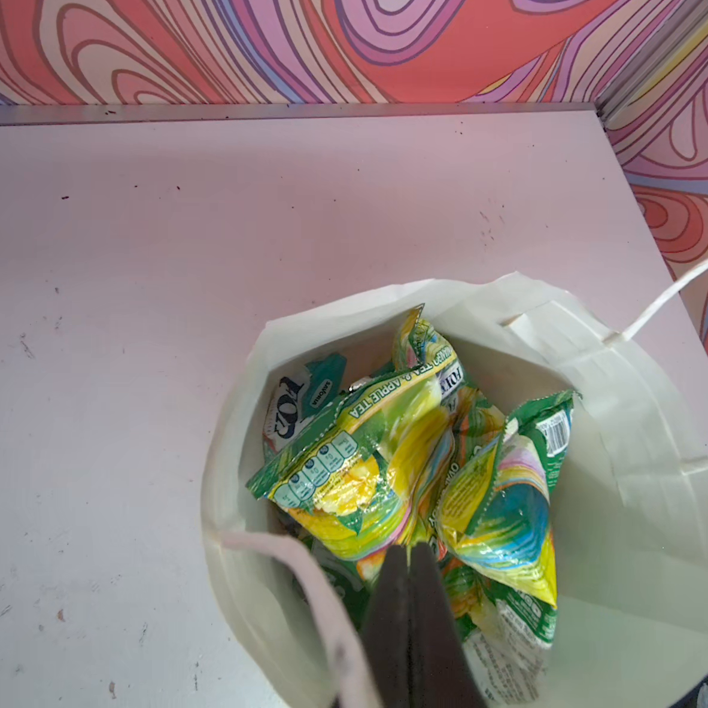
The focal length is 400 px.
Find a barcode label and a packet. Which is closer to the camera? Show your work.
Barcode label: at (555, 427), depth ≈ 21.3 cm
Packet: at (491, 517), depth ≈ 16.9 cm
Compare the depths: 16.9 < 21.3
Closer to the camera: packet
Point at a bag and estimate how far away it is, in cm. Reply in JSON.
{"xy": [538, 327], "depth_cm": 21.8}
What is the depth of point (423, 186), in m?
0.524
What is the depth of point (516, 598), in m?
0.187
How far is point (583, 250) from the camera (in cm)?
58.7
